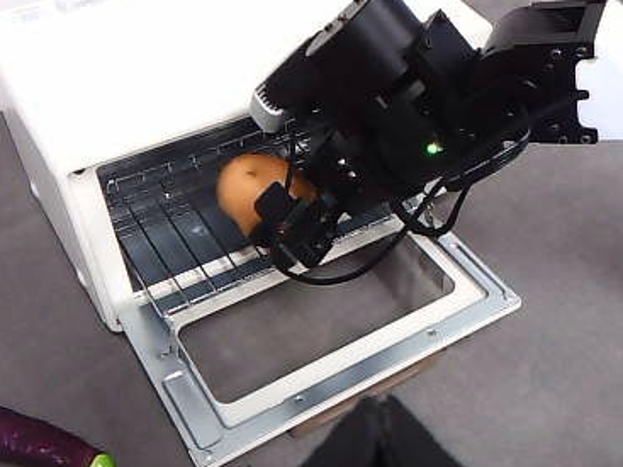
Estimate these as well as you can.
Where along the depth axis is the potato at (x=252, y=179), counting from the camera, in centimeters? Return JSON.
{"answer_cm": 54.8}
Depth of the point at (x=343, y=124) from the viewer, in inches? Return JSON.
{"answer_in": 18.7}
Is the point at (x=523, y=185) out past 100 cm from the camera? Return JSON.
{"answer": false}
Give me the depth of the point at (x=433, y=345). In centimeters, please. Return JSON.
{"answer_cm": 58.9}
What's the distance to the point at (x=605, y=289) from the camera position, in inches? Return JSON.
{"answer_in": 27.0}
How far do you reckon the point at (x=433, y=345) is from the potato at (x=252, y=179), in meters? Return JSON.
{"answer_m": 0.189}
